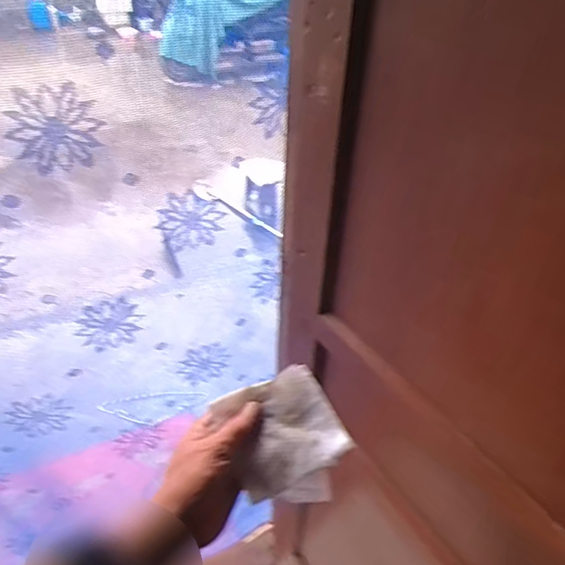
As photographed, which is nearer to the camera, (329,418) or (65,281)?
(329,418)

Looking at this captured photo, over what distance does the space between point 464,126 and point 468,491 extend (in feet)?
1.430

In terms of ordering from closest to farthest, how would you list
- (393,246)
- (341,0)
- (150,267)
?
(341,0), (393,246), (150,267)

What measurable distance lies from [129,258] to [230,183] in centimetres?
105.2

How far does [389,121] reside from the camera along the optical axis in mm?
389

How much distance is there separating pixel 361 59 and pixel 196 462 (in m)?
0.341

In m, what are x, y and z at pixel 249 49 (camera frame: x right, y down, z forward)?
(-0.044, -0.308, 0.616)

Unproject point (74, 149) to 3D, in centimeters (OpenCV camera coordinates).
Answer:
(-18.6, -11.8, 41.0)

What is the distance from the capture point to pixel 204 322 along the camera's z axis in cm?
66.2

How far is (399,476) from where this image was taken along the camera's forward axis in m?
0.598

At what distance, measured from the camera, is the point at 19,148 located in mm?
368

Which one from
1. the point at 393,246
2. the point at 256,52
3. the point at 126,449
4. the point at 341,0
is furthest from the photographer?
the point at 126,449

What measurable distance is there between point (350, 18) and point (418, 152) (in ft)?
0.389

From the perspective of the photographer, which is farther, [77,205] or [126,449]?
[126,449]

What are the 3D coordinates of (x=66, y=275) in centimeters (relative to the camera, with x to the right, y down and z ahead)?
(-23.2, -0.8, 49.6)

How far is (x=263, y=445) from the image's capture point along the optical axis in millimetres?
371

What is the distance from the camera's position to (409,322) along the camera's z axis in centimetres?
44.4

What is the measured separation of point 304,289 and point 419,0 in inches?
12.88

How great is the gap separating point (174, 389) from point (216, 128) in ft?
1.254

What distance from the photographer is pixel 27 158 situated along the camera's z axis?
380mm

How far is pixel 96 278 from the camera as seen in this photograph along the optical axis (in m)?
0.522

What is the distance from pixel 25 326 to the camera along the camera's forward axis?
527 millimetres

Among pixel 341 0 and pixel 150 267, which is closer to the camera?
pixel 341 0
